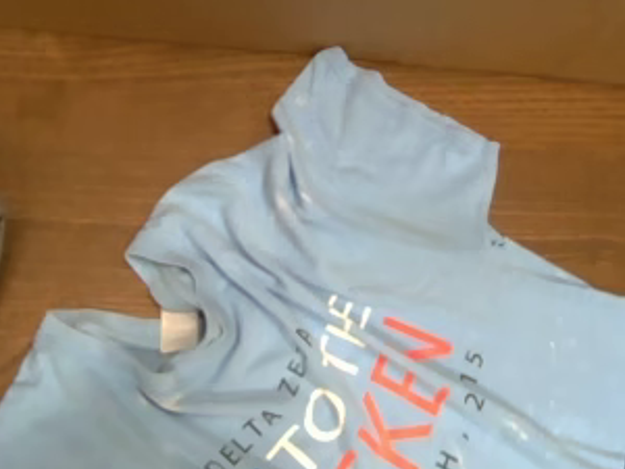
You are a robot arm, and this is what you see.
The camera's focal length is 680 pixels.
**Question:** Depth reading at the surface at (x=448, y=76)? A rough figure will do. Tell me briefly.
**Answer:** 0.61 metres or so.

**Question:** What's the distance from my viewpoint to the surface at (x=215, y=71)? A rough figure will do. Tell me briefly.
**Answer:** About 0.57 metres from the camera.

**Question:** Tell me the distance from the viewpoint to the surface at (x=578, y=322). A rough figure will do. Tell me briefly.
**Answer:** I'd estimate 0.56 metres.

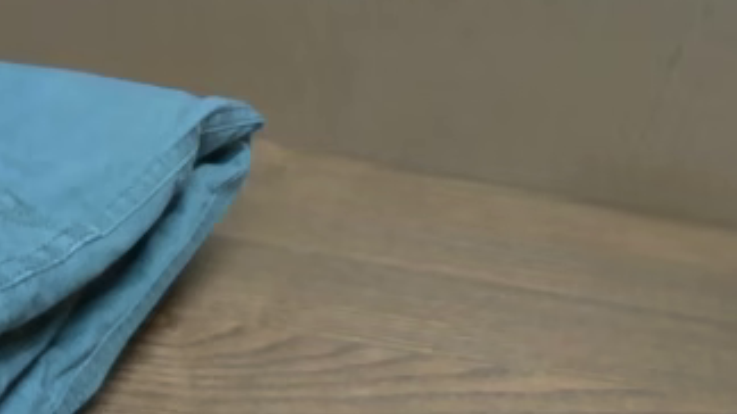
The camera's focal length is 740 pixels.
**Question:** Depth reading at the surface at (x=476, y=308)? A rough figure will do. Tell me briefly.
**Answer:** 0.45 metres or so.

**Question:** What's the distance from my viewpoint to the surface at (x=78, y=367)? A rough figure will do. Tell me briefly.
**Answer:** About 0.29 metres from the camera.

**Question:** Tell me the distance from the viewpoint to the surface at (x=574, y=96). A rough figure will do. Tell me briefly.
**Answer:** I'd estimate 0.58 metres.

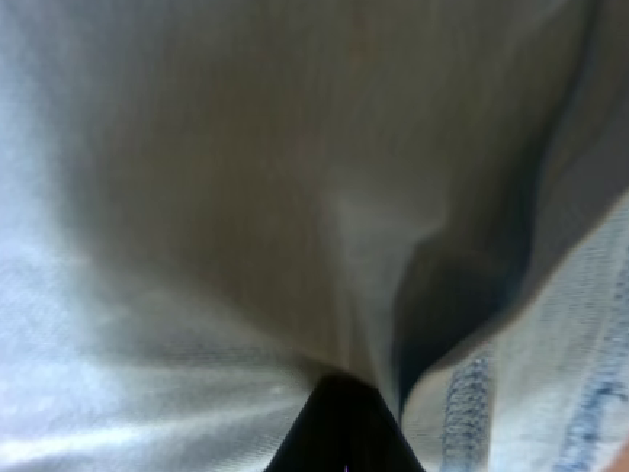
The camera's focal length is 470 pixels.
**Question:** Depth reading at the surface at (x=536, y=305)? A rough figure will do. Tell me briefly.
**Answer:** 0.08 metres or so.

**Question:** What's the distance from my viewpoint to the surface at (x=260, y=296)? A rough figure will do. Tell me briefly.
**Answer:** About 0.09 metres from the camera.

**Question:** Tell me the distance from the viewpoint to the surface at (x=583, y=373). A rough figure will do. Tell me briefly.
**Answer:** I'd estimate 0.09 metres.

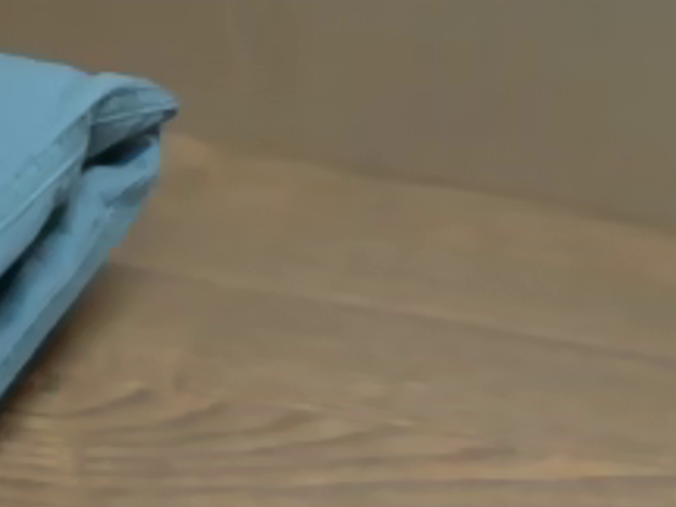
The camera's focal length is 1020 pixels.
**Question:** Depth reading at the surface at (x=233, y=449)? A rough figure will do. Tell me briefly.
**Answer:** 0.37 metres or so.

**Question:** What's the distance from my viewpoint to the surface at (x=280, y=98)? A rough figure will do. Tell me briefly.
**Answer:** About 0.60 metres from the camera.

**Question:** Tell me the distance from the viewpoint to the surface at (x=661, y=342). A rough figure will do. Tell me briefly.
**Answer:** I'd estimate 0.50 metres.

